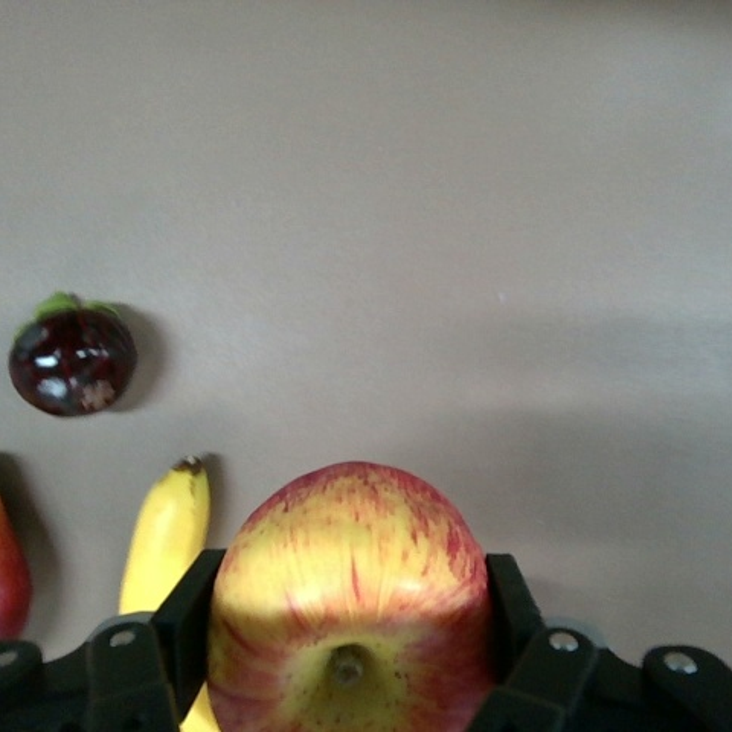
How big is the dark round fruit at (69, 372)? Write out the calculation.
Physical size ≈ 6.1 cm
Endpoints: (59, 417), (86, 303)
Apparent size = sqrt((86 - 59)^2 + (417 - 303)^2) = 117 px
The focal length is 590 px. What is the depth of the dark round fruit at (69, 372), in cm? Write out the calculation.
Distance from the camera = focal length * physical size / apparent size = 590 * 6.1 / 117 = 30.8 cm
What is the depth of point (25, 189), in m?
0.340
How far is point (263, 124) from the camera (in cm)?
33.7
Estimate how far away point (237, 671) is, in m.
0.120
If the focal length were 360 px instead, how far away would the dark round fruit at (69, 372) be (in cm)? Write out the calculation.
Distance from the camera = focal length * physical size / apparent size = 360 * 6.1 / 117 = 18.8 cm
